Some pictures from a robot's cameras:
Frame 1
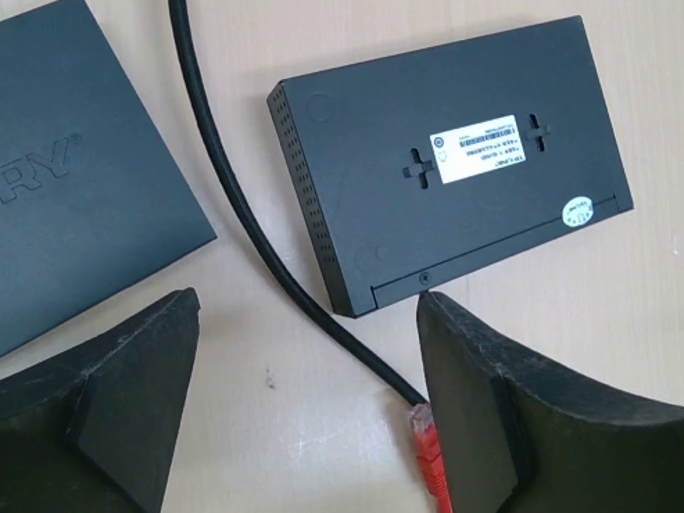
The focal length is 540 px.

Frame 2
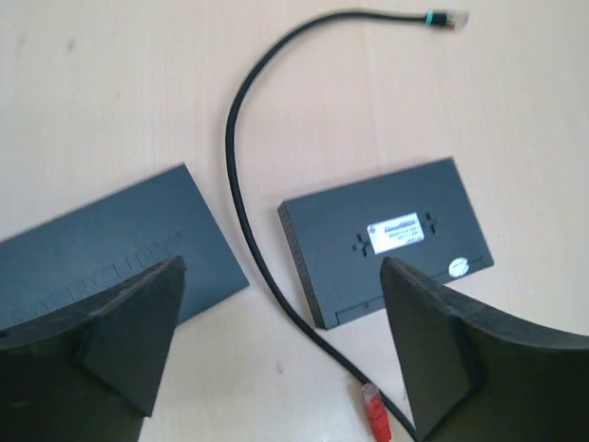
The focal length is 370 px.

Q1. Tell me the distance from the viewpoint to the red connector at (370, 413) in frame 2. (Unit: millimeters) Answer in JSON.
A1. {"answer_mm": 267}

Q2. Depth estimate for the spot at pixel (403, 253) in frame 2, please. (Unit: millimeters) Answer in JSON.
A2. {"answer_mm": 292}

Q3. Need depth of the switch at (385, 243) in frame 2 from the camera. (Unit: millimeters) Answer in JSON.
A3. {"answer_mm": 291}

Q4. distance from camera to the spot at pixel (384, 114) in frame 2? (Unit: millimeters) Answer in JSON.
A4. {"answer_mm": 345}

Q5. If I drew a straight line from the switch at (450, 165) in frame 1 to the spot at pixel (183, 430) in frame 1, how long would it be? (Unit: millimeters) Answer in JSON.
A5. {"answer_mm": 157}

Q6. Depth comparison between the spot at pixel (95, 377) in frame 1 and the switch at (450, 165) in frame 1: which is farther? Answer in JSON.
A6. {"answer": "switch at (450, 165) in frame 1"}

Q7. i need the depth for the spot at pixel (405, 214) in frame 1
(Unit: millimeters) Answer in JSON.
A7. {"answer_mm": 229}

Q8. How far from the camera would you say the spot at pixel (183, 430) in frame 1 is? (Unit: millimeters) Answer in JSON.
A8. {"answer_mm": 218}

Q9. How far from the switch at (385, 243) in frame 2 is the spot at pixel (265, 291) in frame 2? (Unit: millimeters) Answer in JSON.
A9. {"answer_mm": 100}

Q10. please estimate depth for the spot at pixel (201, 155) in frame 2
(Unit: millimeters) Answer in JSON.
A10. {"answer_mm": 296}

